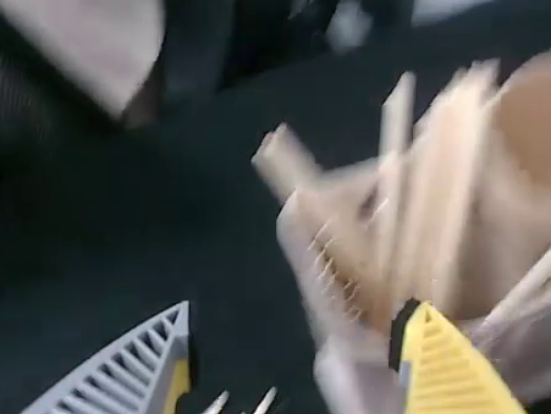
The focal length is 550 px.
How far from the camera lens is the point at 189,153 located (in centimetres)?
43.3

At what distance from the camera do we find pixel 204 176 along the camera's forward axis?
42.2cm

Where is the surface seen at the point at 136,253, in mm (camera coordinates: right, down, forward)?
(-101, 34, 395)

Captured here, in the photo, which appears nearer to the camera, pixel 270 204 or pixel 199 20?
pixel 270 204

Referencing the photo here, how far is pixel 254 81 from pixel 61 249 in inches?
8.13

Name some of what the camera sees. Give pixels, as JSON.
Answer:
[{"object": "basket", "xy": [347, 297]}]

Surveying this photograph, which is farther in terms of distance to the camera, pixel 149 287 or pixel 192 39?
pixel 192 39

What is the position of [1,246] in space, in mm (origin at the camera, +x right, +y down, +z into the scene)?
(-209, 30, 408)

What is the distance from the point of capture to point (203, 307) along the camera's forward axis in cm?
36.9

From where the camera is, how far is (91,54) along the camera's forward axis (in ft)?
1.593

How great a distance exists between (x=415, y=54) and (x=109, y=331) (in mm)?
321

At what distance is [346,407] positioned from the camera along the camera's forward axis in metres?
0.321

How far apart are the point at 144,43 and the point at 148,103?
0.065 m

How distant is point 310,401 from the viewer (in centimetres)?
33.1

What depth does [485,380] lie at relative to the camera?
4.09 inches

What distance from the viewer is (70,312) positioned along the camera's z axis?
1.239 feet
